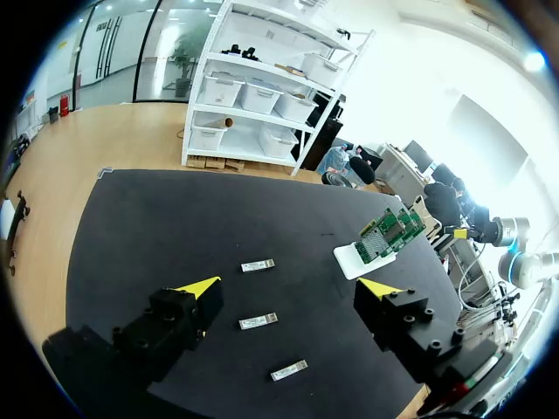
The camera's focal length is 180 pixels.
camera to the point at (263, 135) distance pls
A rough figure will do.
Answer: The depth is 1.7 meters.
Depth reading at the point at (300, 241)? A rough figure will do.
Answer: About 0.4 meters.
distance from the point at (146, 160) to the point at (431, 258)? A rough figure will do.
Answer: 2.1 meters or so.
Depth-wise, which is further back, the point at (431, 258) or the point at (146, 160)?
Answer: The point at (146, 160) is further.
